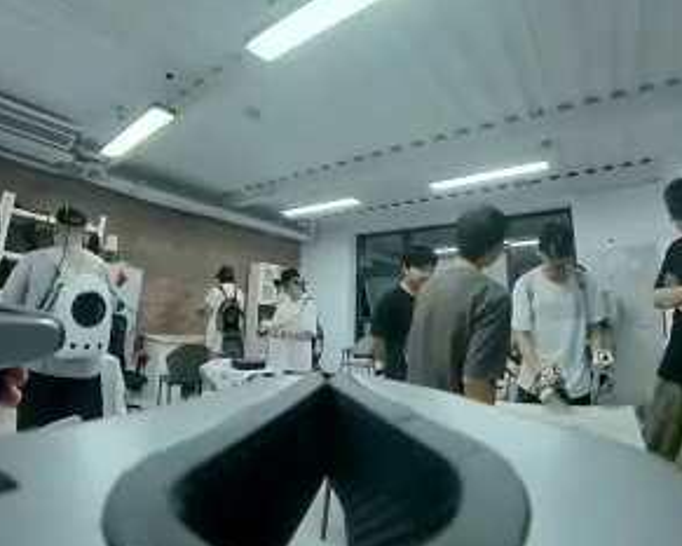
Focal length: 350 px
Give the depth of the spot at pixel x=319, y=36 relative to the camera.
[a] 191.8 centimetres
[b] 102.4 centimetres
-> [a] 191.8 centimetres
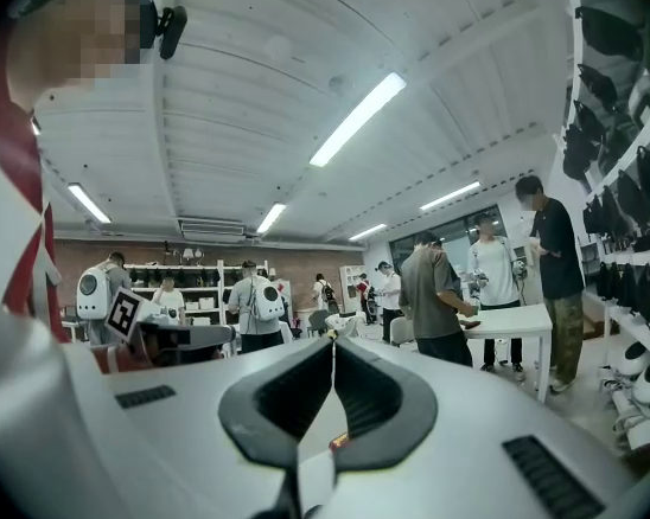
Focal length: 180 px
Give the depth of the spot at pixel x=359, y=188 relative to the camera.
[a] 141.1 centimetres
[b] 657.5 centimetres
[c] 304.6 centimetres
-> [c] 304.6 centimetres
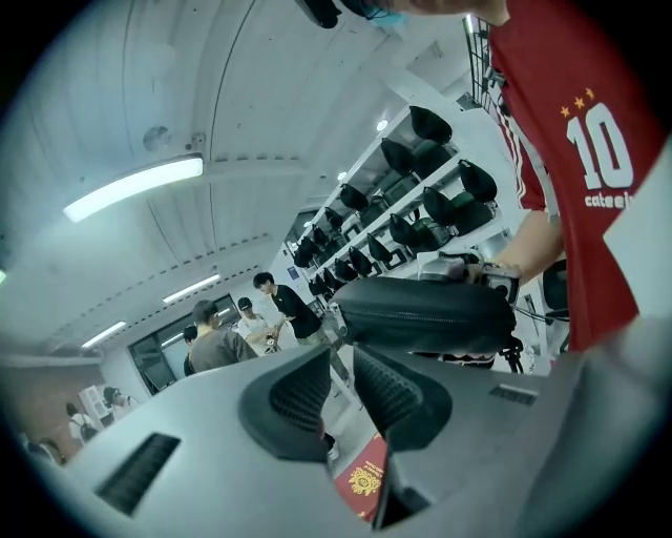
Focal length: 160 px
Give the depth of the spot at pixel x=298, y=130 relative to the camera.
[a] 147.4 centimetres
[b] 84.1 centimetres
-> [a] 147.4 centimetres
